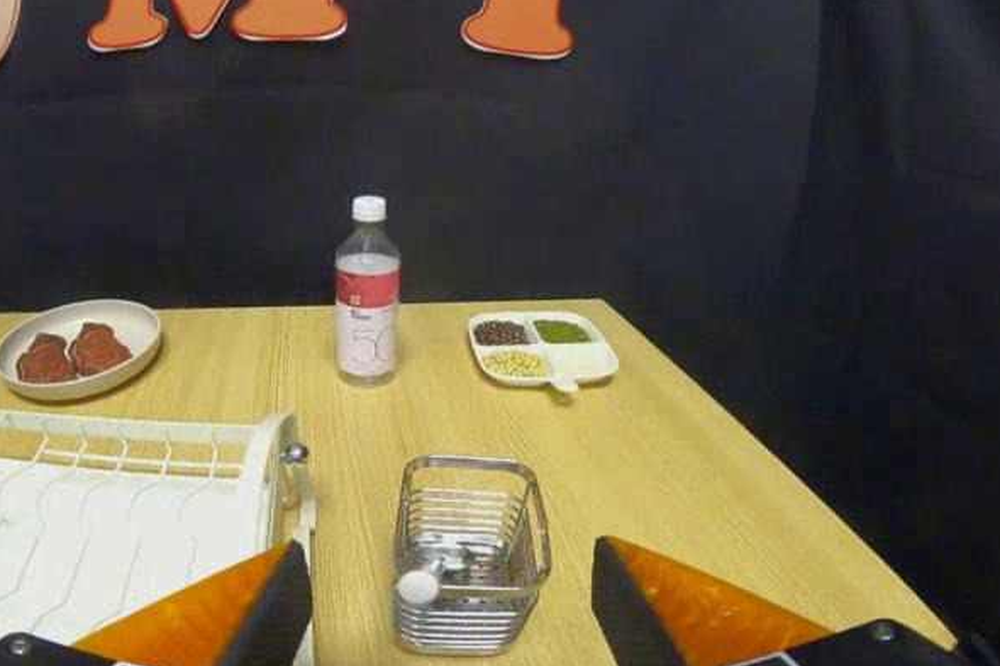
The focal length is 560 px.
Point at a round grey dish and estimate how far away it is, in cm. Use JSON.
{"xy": [78, 349], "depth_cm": 49.2}
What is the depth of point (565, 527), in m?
0.353
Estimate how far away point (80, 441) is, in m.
0.372
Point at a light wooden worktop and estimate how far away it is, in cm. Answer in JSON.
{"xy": [633, 492], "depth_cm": 38.8}
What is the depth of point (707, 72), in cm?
65.3
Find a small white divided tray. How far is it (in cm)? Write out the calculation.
Location: (544, 349)
Edges: (473, 352), (614, 352)
Apparent size = 614 - 473 = 141 px
Physical size ≈ 14.9 cm
Distance from the camera = focal length · physical size / apparent size = 560 · 14.9 / 141 = 59.2 cm
